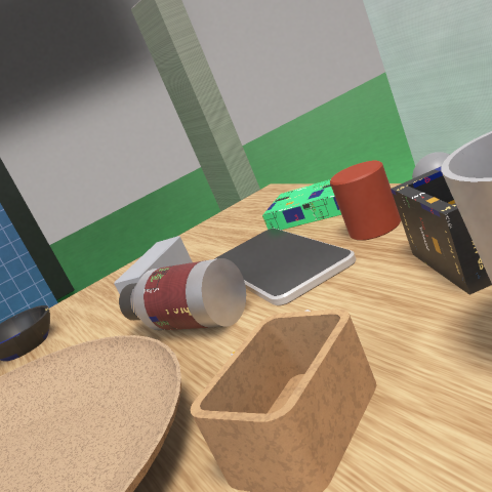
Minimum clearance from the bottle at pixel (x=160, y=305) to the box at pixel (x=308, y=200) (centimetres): 13
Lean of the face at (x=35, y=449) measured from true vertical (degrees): 90
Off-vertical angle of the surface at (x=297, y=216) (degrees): 0
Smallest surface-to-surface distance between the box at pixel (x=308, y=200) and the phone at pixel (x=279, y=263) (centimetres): 1
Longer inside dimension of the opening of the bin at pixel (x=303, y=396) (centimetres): 7
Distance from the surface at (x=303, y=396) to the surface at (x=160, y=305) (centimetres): 20
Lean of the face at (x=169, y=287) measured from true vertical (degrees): 46
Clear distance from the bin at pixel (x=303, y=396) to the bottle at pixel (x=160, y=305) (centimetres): 9
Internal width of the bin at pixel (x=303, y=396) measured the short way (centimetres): 4
